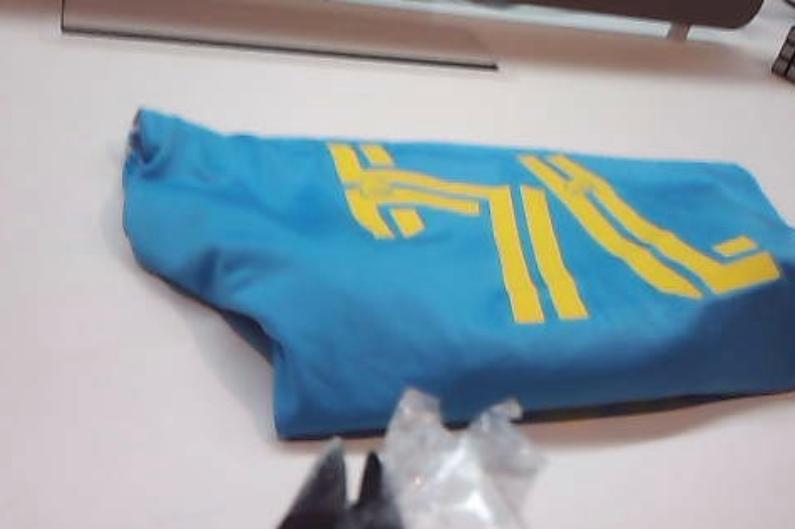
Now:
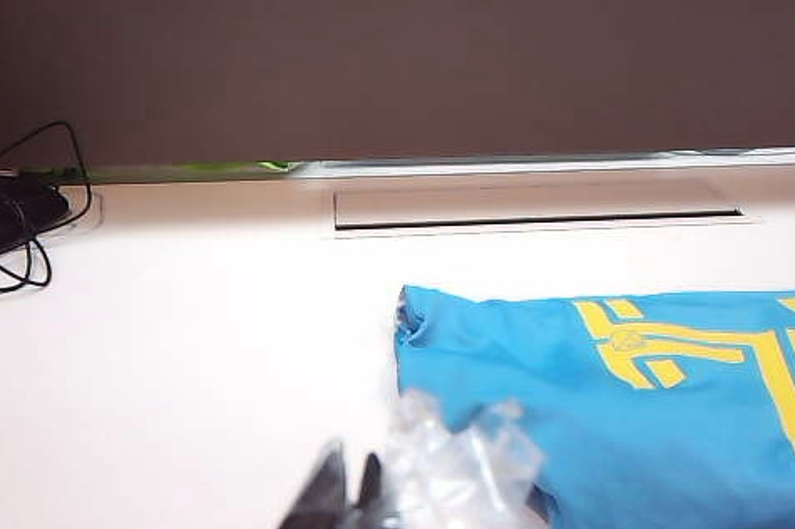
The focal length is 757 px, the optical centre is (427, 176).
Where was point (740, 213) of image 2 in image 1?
[497, 68]
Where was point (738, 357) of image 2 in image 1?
[475, 210]
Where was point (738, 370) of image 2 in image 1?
[472, 223]
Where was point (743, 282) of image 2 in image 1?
[489, 136]
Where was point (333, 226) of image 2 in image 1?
[59, 27]
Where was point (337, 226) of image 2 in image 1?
[63, 28]
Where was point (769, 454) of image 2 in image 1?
[487, 305]
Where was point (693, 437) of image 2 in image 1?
[423, 288]
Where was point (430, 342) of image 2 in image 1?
[166, 175]
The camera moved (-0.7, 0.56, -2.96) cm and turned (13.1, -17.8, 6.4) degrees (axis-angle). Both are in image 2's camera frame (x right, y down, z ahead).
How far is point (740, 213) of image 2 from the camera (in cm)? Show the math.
Same point in image 1: (497, 68)
Lens distortion: small
Without the rotation = (497, 68) rotated by (-13.1, 17.8, -6.4) degrees = (745, 220)
Shift in y = 220 - 213 = 7 px, too small to triangulate
Estimated depth ≈ 70.5 cm
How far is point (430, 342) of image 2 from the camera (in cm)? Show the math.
Same point in image 1: (166, 175)
Lens distortion: small
Without the rotation = (166, 175) rotated by (-13.1, 17.8, -6.4) degrees = (419, 363)
Shift in y = 363 - 342 = 21 px
Pixels from centre = 363 - 176 = 187 px
Depth = (focal length · move down - pixels from centre · move ahead) / shift = (757 · 0.56 - 187 · (-2.96)) / 21 = (423.92 - (-553.52)) / 21 = 977.44 / 21 = 46.5 cm
